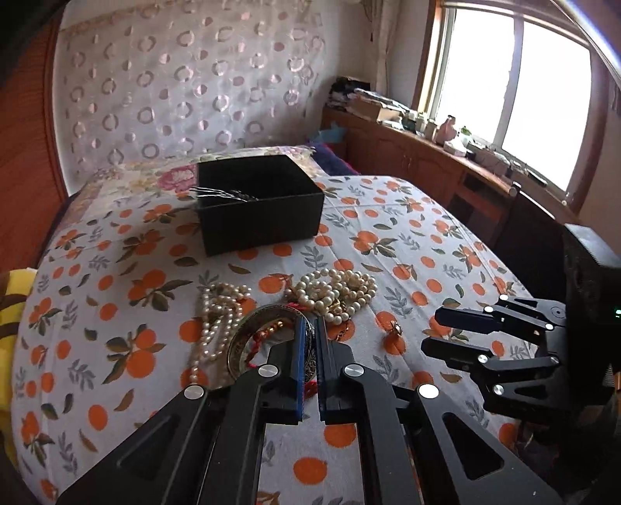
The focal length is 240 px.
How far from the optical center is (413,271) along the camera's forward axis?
10.08 inches

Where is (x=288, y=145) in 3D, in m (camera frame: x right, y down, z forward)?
(-0.202, -1.120, 2.053)

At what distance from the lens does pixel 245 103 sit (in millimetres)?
1631

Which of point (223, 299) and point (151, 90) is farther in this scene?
point (151, 90)

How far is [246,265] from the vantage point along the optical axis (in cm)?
22.9

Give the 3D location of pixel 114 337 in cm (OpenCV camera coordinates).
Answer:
(-16.6, 6.2, 14.5)

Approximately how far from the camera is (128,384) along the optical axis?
12.2 cm

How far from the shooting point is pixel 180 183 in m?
0.910

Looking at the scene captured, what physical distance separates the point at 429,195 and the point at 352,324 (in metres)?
1.396

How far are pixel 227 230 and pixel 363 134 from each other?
1.798 meters

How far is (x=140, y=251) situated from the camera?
0.220 meters

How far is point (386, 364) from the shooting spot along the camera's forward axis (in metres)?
0.170

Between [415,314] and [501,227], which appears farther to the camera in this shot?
[501,227]

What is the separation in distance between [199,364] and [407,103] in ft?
7.317

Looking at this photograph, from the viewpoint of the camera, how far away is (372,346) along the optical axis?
0.182 m

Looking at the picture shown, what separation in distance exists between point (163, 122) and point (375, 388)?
214.8 cm
